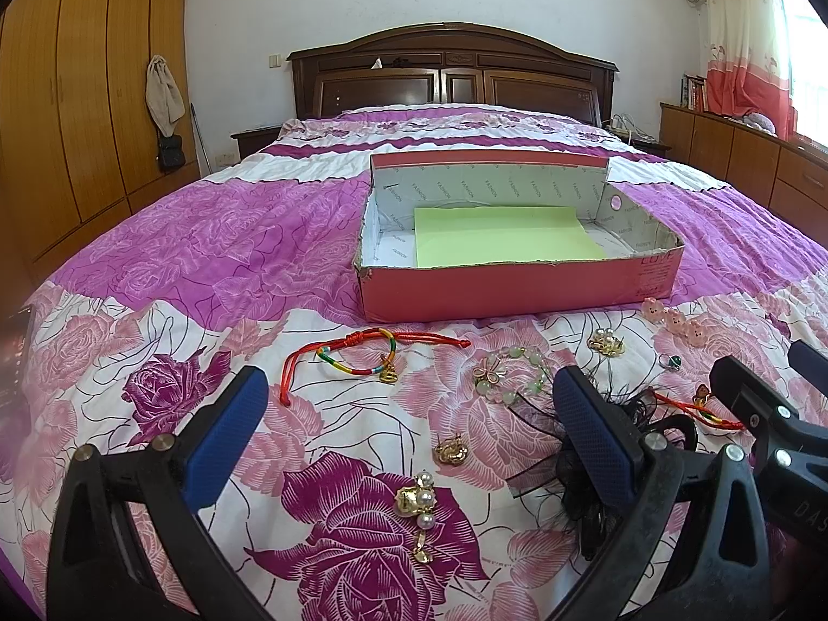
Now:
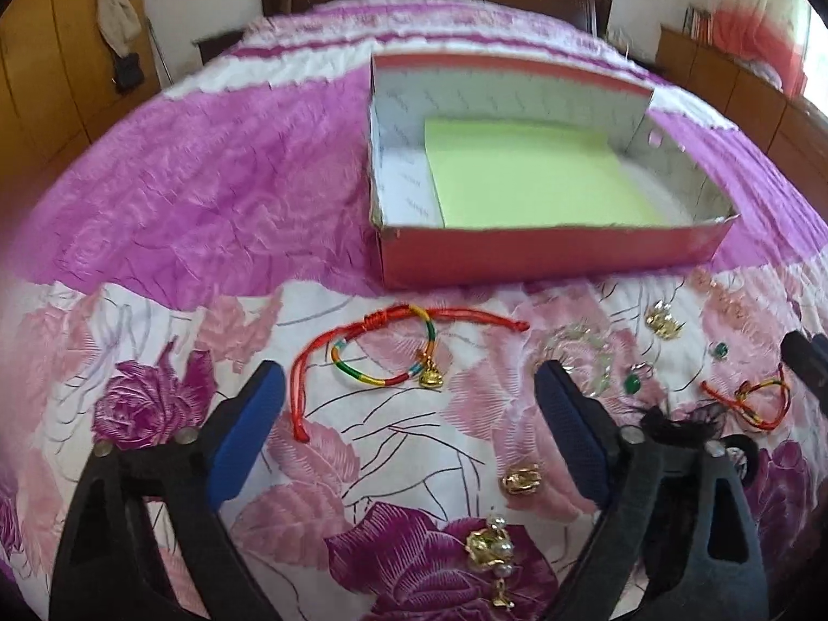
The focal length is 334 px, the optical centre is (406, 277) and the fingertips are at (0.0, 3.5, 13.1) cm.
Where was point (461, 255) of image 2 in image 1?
[419, 292]
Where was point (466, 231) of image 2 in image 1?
[421, 269]
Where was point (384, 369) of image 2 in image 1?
[355, 366]
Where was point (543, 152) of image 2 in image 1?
[515, 228]
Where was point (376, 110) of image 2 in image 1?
[375, 201]
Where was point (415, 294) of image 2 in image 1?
[387, 325]
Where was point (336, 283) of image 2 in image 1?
[329, 315]
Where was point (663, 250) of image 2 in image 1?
[606, 287]
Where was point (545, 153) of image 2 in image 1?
[516, 229]
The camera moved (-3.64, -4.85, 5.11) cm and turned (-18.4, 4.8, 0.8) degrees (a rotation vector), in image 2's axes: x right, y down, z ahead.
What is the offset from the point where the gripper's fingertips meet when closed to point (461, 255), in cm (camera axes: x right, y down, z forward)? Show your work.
Same point in image 1: (419, 292)
Lens distortion: small
With the camera's turn undone = (419, 292) rotated by (18.4, -4.8, -0.8) degrees = (390, 182)
Shift in y = 182 − 255 = -73 px
Pixels from centre = 182 − 277 = -95 px
Depth = (focal length × move down − pixels from centre × move ahead) / shift = (334 × (-4.85) − (-95) × 5.11) / (-73) = (-1619.9 − (-485.45)) / (-73) = -1134.45 / (-73) = 15.5 cm
Right of the camera = (x − centre x) × depth / focal length = (461 − 406) × 15.5 / 334 = 2.6 cm
Down from the camera = (y − centre y) × depth / focal length = (255 − 277) × 15.5 / 334 = -1.0 cm
Offset = (right, down, depth) − fingertips = (2.6, -1.0, 15.5) − (0.0, 3.5, 13.1) = (2.6, -4.5, 2.4) cm
Between the fingers? no
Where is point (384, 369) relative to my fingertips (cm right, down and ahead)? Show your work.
Same point in image 1: (355, 366)
Lens distortion: small
With the camera's turn undone = (355, 366) rotated by (18.4, -4.8, -0.8) degrees = (328, 258)
Shift in y = 258 − 369 = -111 px
Pixels from centre = 258 − 277 = -19 px
Depth = (focal length × move down − pixels from centre × move ahead) / shift = (334 × (-4.85) − (-19) × 5.11) / (-111) = (-1619.9 − (-97.09)) / (-111) = -1522.81 / (-111) = 13.7 cm
Right of the camera = (x − centre x) × depth / focal length = (384 − 406) × 13.7 / 334 = -0.9 cm
Down from the camera = (y − centre y) × depth / focal length = (369 − 277) × 13.7 / 334 = 3.8 cm
Offset = (right, down, depth) − fingertips = (-0.9, 3.8, 13.7) − (0.0, 3.5, 13.1) = (-0.9, 0.3, 0.6) cm
Between the fingers? maybe
